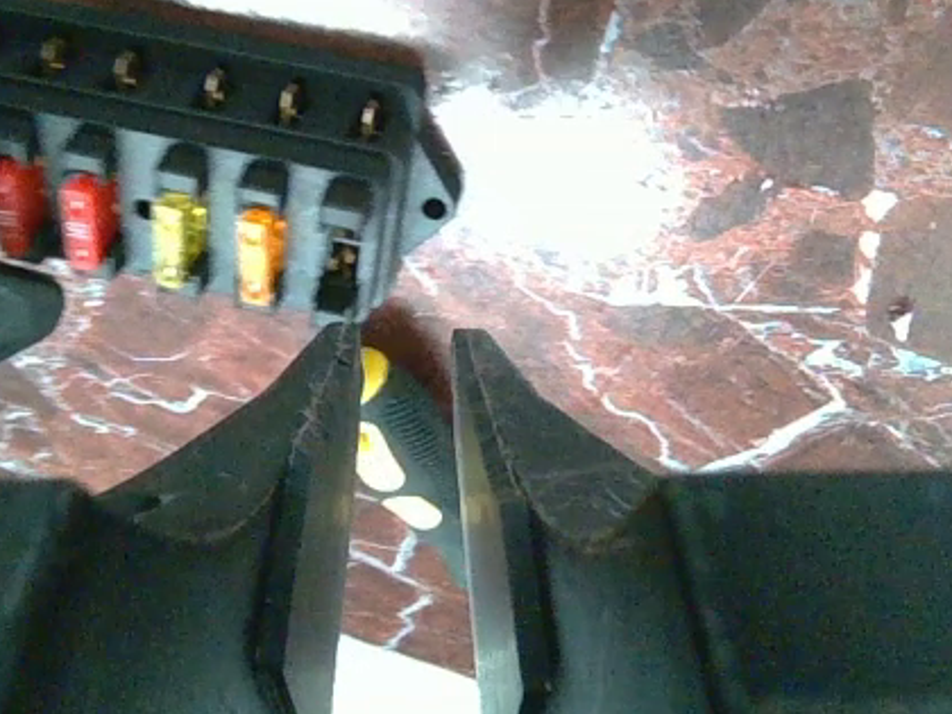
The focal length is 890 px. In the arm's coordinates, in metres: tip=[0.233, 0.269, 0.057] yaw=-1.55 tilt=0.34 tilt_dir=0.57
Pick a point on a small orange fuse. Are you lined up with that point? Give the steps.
Small orange fuse: pixel (261, 225)
Going straight down, the gripper lands at: (419, 215)
Offset right in the image ~ -0.024 m
Offset up in the image ~ 0.010 m
Image right, in the arm's axes = (cos(yaw), sin(yaw)) = (cos(-1.55), sin(-1.55)) = (0.021, -1.000)
Image up, in the arm's axes = (-sin(yaw), cos(yaw)) = (1.000, 0.021)
Move = offset right * image right + offset up * image up = -0.024 * (0.021, -1.000) + 0.010 * (1.000, 0.021) = (0.009, 0.024) m
Goal = tip + move = (0.233, 0.269) + (0.009, 0.024) = (0.242, 0.293) m
Length of the move = sqrt(0.009**2 + 0.024**2) = 0.026 m
Lined up (within 0.02 m)? 0.026 >= 0.02, so no
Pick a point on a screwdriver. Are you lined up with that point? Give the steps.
Screwdriver: pixel (409, 456)
Going straight down, the gripper lands at: (419, 215)
Offset right in the image ~ 0.000 m
Offset up in the image ~ -0.056 m
Image right, in the arm's axes = (cos(yaw), sin(yaw)) = (cos(-1.55), sin(-1.55)) = (0.021, -1.000)
Image up, in the arm's axes = (-sin(yaw), cos(yaw)) = (1.000, 0.021)
Move = offset right * image right + offset up * image up = 0.000 * (0.021, -1.000) + (-0.056) * (1.000, 0.021) = (-0.056, -0.001) m
Goal = tip + move = (0.233, 0.269) + (-0.056, -0.001) = (0.177, 0.268) m
Length of the move = sqrt((-0.056)**2 + (-0.001)**2) = 0.056 m
Lined up (within 0.02 m)? 0.056 >= 0.02, so no
